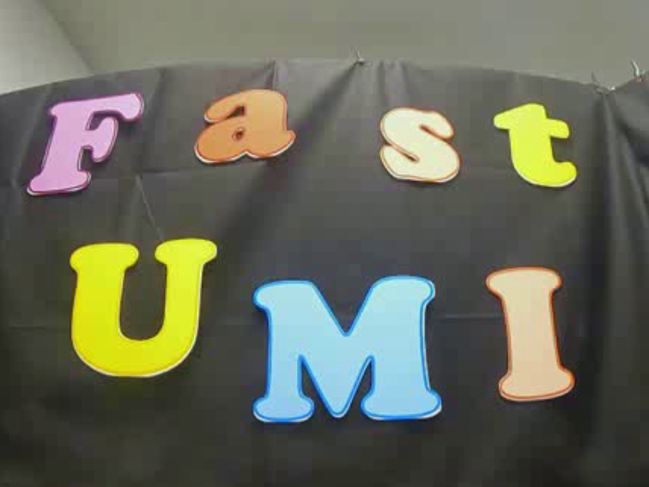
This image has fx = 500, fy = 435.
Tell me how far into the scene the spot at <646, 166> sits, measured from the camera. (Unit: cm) 104.5 centimetres
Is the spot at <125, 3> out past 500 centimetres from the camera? no
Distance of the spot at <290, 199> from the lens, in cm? 107.7 centimetres
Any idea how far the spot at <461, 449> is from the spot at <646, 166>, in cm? 90.2 centimetres
